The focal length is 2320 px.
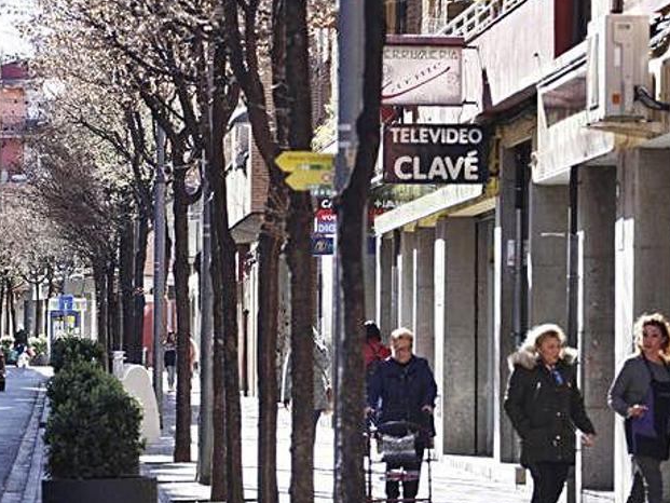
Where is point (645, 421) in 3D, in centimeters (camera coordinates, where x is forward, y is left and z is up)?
(1585, -213, -116)

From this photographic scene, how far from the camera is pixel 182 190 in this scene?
32.0 meters

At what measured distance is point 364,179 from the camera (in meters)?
10.1

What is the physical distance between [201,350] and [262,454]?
10.6 metres

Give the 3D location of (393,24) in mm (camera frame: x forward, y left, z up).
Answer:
(35031, -882, 3437)

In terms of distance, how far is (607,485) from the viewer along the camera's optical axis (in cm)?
2080

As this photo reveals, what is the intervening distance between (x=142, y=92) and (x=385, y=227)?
846 cm

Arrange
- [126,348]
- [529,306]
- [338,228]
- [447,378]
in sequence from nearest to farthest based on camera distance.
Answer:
[338,228], [529,306], [447,378], [126,348]

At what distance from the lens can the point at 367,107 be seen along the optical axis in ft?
33.2

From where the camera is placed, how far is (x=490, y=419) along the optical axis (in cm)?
2815

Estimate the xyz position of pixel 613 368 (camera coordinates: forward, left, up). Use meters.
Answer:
(20.44, -2.46, -1.03)

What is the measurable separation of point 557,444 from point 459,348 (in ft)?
39.8

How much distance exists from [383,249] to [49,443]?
63.6 feet

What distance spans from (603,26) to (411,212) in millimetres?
14124

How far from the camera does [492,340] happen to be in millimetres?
27246

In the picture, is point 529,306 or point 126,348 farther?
point 126,348

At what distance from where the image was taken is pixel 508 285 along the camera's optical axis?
82.4 feet

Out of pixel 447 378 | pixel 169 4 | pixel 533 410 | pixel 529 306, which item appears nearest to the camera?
pixel 533 410

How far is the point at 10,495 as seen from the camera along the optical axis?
79.8ft

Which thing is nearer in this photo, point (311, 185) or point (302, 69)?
point (311, 185)

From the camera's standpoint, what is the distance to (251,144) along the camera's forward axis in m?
42.5

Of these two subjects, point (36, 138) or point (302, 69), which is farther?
point (36, 138)

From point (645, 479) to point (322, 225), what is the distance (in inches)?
421
